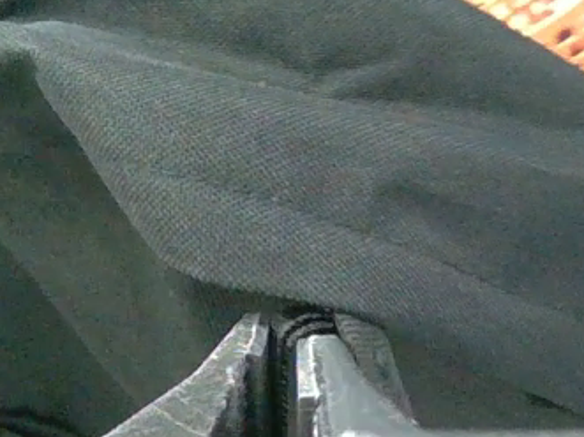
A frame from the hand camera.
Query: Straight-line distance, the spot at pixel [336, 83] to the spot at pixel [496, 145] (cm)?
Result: about 3.7 cm
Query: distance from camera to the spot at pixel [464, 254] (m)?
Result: about 0.156 m
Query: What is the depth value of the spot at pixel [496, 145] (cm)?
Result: about 16.4 cm
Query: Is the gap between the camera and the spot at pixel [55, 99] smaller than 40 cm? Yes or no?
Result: yes
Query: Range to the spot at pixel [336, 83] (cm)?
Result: about 16.5 cm
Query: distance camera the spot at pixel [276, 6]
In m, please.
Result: about 0.169 m
